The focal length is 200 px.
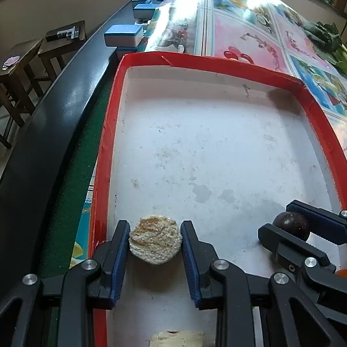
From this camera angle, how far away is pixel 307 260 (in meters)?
0.08

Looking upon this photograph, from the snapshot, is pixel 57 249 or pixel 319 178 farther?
pixel 319 178

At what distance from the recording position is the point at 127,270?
0.12m

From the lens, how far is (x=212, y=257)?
88 millimetres

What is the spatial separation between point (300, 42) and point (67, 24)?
136.3cm

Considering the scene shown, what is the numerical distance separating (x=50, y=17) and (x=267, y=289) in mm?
1589

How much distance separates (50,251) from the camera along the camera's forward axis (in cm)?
11.9

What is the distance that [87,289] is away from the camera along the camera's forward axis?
65 mm

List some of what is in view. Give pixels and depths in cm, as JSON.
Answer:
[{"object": "red-rimmed tray", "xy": [210, 61], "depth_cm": 17.3}]

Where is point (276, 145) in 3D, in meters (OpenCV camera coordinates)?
(0.095, -0.026, 0.169)

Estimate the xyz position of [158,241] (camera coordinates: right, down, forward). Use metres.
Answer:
(-0.007, 0.036, 0.104)

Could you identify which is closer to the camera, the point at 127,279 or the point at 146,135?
the point at 127,279

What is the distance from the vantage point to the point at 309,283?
0.233 ft

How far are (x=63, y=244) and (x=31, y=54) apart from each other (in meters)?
1.15

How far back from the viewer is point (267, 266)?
0.12m

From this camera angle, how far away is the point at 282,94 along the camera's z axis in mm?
201

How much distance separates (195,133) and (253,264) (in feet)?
0.36

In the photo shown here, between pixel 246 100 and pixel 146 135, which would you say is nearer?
pixel 146 135
